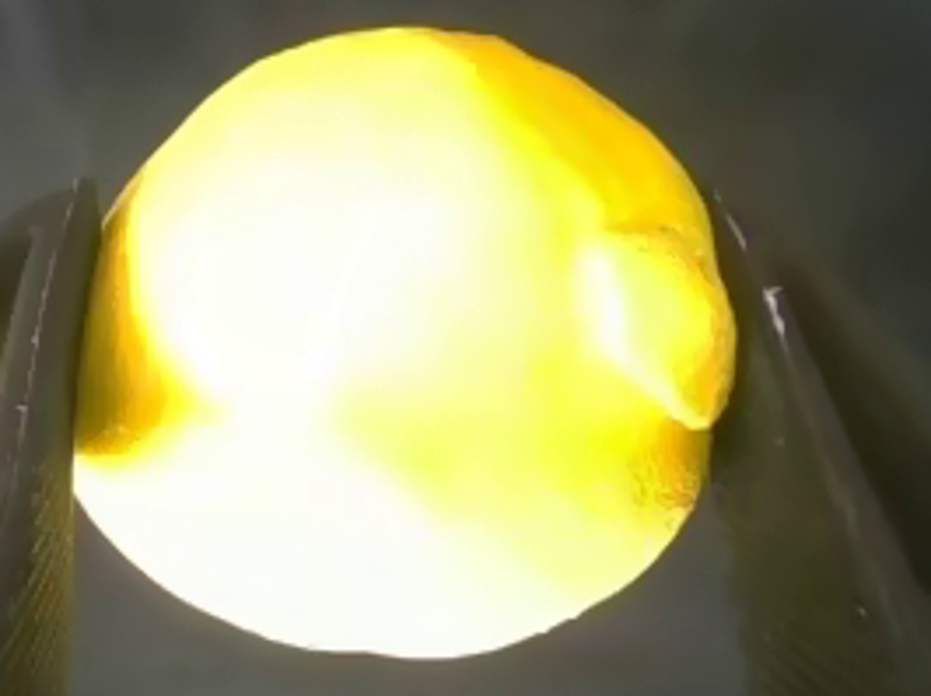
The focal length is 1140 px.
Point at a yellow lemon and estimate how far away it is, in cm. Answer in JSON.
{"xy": [414, 330], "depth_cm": 10.1}
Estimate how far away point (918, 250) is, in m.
0.19
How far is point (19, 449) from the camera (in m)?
0.09
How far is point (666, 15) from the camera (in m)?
0.17
